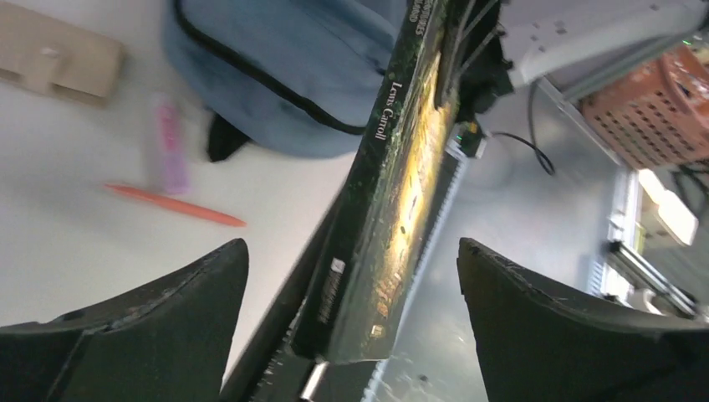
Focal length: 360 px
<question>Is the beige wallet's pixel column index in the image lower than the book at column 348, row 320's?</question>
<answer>yes</answer>
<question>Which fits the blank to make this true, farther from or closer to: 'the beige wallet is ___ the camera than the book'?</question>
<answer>farther from</answer>
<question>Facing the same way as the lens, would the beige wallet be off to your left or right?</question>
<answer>left</answer>
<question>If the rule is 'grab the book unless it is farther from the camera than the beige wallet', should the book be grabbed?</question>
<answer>yes</answer>
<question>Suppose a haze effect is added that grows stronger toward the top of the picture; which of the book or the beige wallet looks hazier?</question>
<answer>the beige wallet</answer>
